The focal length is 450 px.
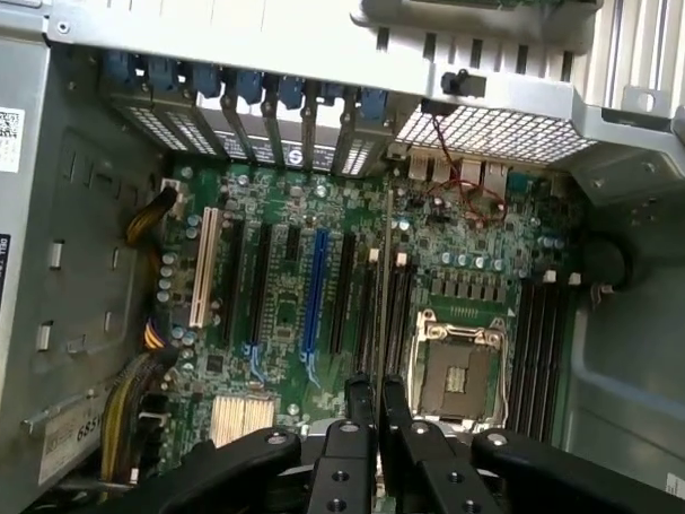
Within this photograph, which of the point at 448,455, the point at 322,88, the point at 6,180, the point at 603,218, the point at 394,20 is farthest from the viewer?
the point at 394,20

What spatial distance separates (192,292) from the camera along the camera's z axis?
324 mm

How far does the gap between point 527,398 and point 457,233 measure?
13.9cm

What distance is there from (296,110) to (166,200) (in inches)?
3.90

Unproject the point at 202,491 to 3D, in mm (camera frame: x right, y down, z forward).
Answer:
(-26, 44, 82)

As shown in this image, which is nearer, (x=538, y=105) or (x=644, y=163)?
(x=538, y=105)

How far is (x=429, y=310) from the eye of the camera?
1.112 feet

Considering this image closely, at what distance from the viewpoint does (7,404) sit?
7.07 inches

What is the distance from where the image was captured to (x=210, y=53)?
182mm

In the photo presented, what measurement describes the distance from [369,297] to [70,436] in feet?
0.678

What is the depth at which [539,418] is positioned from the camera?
1.118 feet

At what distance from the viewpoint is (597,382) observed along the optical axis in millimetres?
318

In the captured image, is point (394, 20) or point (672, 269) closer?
point (672, 269)

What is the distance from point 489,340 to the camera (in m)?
0.338

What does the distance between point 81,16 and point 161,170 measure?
15.0 cm

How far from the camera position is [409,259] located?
33.9 centimetres

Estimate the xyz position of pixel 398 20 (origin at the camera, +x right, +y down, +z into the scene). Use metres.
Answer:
(0.046, -0.192, 0.364)

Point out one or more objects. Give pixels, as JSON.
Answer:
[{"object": "ram", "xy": [385, 272]}]
